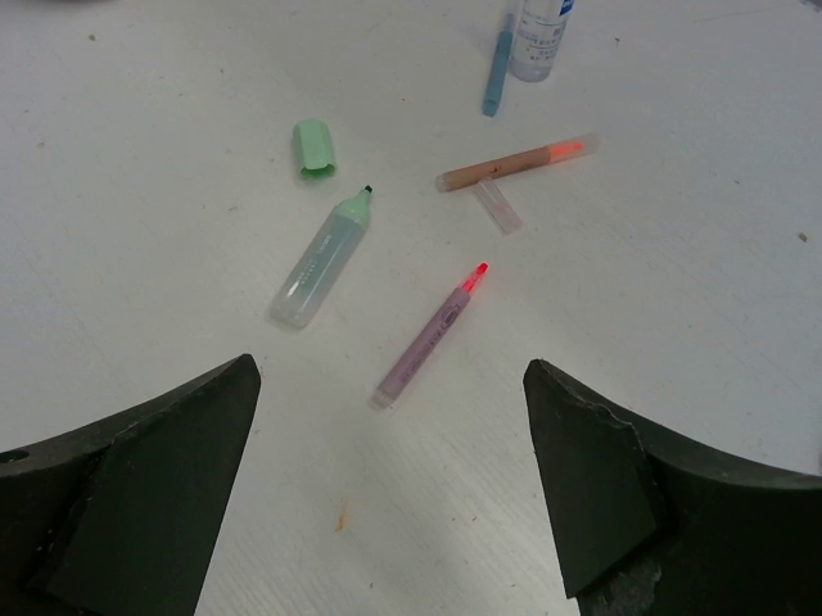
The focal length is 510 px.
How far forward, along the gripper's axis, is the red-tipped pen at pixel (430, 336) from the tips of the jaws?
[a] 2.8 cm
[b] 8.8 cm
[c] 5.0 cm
[b]

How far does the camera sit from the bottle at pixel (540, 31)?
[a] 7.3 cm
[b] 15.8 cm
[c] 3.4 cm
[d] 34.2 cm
[d]

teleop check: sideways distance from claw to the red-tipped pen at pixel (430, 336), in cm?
Right 1.7 cm

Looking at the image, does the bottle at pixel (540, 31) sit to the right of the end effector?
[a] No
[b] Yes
[b]

